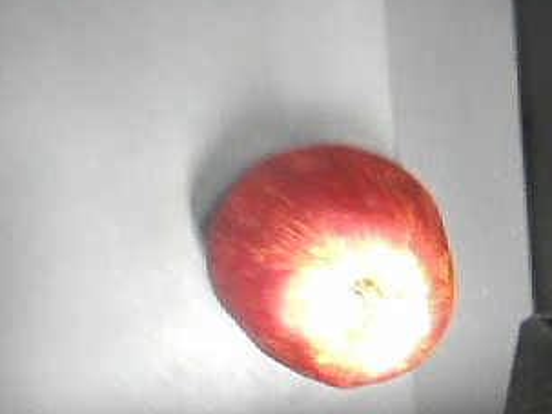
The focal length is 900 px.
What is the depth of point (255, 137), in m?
0.31
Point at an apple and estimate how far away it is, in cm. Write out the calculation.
Position in the image: (330, 265)
Edge pixels: (306, 146), (354, 385)
Apparent size = sqrt((354 - 306)^2 + (385 - 146)^2) = 244 px
Actual size ≈ 6.8 cm
Distance = focal length * actual size / apparent size = 900 * 6.8 / 244 = 25.1 cm
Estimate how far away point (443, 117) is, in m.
0.32
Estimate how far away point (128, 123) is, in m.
0.31
